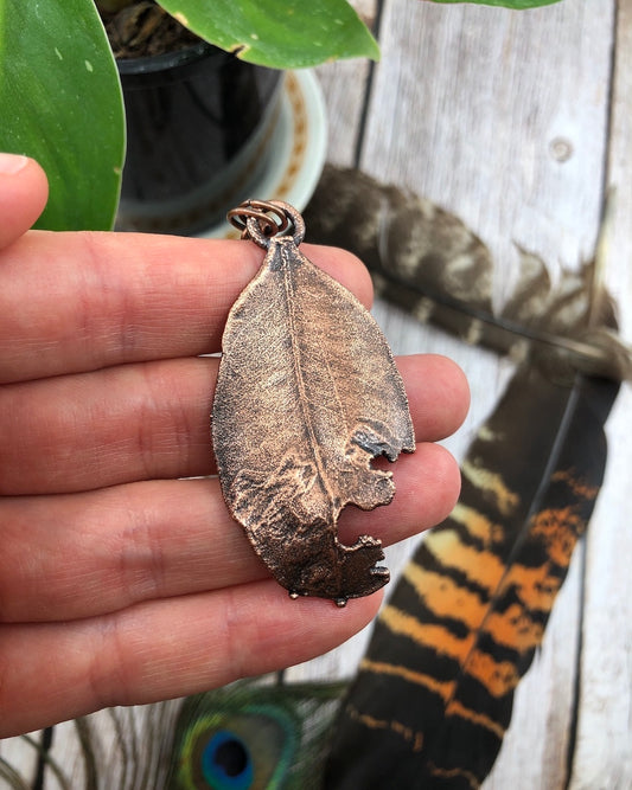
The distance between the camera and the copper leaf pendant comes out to 16.7cm.
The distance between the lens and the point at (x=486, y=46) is 22.9cm.
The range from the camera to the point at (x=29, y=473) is 16.6cm.
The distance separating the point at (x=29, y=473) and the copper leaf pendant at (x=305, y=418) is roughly 3.8cm.
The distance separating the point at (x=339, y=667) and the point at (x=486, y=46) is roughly 11.6cm.
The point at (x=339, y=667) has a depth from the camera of 19.5cm.
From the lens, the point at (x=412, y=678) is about 19.2cm away.
